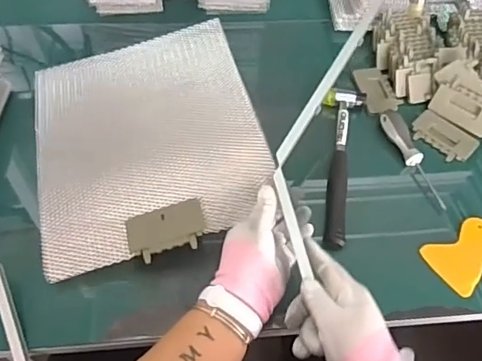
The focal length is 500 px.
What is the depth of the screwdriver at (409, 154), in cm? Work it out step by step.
Opposite edges: (385, 111), (444, 210)
Real size across the view: about 15.3 cm
Size in the image = sqrt((444 - 385)^2 + (210 - 111)^2) = 115 px
Depth = focal length * real size / size in the image = 500 * 15.3 / 115 = 66.5 cm
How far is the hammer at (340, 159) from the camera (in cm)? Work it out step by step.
Opposite edges: (346, 89), (325, 247)
Real size across the view: about 20.9 cm
Size in the image = sqrt((346 - 325)^2 + (247 - 89)^2) = 159 px
Depth = focal length * real size / size in the image = 500 * 20.9 / 159 = 65.7 cm
